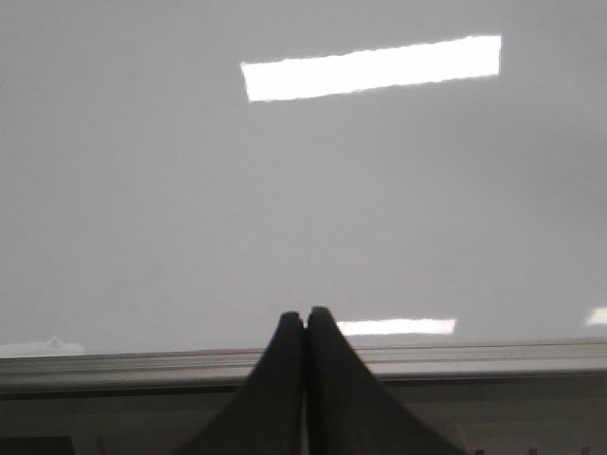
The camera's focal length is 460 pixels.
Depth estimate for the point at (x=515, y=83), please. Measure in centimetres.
32.5 cm
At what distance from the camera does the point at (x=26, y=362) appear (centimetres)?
30.3 cm
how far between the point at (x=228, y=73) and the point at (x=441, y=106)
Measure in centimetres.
15.5 cm
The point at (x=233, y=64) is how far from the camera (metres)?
0.342 m
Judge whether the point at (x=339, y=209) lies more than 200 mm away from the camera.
Yes
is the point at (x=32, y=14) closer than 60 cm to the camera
Yes
